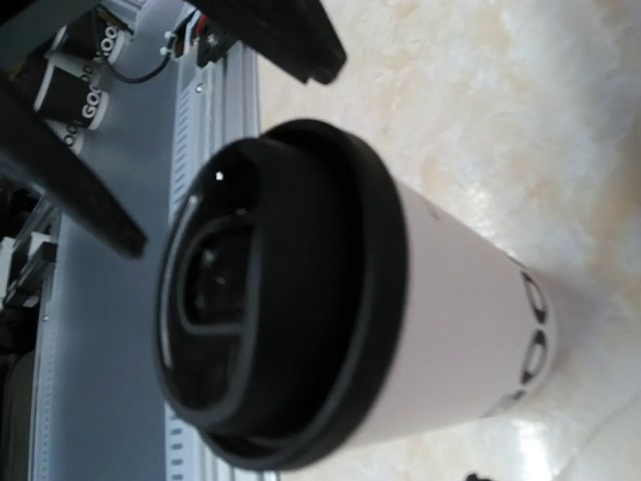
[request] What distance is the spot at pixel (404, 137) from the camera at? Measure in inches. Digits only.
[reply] 10.3
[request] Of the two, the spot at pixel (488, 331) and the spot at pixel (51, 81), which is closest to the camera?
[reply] spot at pixel (488, 331)
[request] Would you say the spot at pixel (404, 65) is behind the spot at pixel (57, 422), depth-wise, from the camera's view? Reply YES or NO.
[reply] NO
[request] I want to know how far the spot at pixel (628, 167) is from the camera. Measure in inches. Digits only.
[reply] 6.7
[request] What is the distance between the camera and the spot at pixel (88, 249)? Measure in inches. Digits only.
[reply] 24.2
